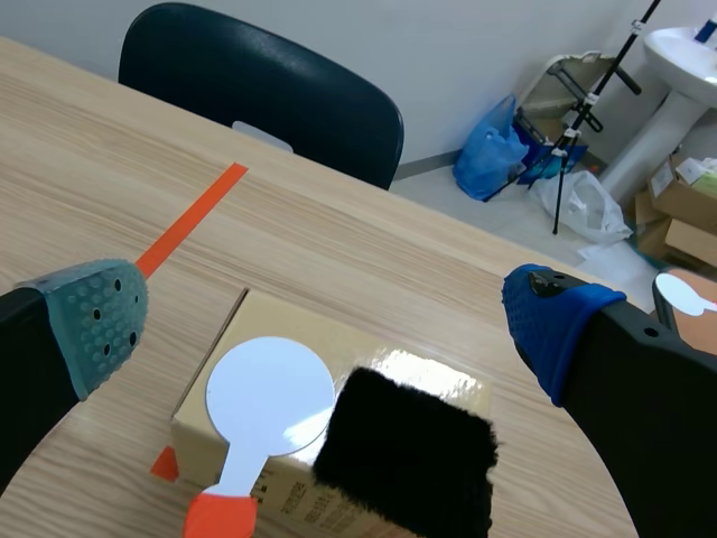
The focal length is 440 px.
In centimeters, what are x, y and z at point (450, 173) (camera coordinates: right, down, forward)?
(39.4, -42.9, 202.2)

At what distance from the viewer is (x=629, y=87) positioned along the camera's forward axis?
6.580ft

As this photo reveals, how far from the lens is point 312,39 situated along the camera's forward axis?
115.9cm

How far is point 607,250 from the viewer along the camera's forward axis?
6.190ft

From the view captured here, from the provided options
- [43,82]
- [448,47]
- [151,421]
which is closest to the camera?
[151,421]

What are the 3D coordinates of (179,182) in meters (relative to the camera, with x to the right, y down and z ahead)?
(-0.211, -0.095, 0.495)

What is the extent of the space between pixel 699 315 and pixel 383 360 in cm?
51.2

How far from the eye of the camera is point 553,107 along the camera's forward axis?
2075 millimetres

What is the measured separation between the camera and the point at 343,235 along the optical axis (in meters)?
0.50

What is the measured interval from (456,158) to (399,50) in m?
0.74

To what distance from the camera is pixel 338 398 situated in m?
0.25

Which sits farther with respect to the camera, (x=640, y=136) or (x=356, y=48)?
(x=640, y=136)

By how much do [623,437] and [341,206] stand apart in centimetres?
47.8

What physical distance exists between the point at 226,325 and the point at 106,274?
18.3cm

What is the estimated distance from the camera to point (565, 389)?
9.3cm

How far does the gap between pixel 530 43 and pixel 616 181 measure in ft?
2.58

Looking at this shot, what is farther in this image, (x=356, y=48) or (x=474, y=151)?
(x=474, y=151)

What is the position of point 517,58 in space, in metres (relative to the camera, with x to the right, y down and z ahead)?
(0.598, -0.819, 1.715)

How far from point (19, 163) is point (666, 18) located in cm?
234.2

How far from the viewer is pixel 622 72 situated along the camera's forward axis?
185.8 cm

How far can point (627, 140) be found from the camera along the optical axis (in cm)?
211.0

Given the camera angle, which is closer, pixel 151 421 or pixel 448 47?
pixel 151 421

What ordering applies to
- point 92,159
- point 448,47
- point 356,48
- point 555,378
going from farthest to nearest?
1. point 448,47
2. point 356,48
3. point 92,159
4. point 555,378
